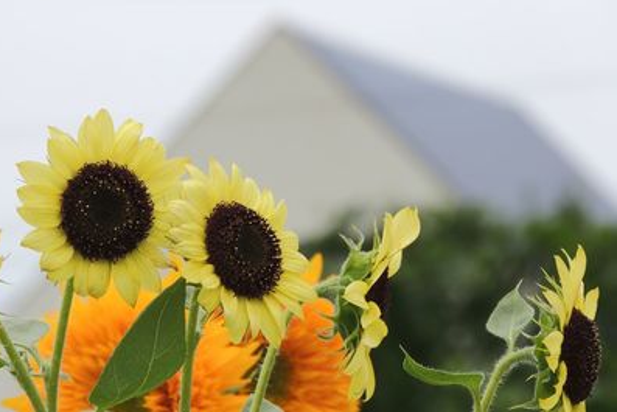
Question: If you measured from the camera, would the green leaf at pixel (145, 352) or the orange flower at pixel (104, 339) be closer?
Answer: The green leaf

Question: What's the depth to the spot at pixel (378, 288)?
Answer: Roughly 5.8ft

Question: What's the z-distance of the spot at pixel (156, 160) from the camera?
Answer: Roughly 5.5ft

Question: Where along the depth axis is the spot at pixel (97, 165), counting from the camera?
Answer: Roughly 5.6ft

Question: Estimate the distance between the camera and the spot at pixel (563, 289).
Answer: Roughly 5.9ft

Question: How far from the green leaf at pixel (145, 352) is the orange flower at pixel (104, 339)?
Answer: Roughly 0.9ft

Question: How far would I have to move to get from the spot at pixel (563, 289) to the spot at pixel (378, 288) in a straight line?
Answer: Roughly 0.5ft

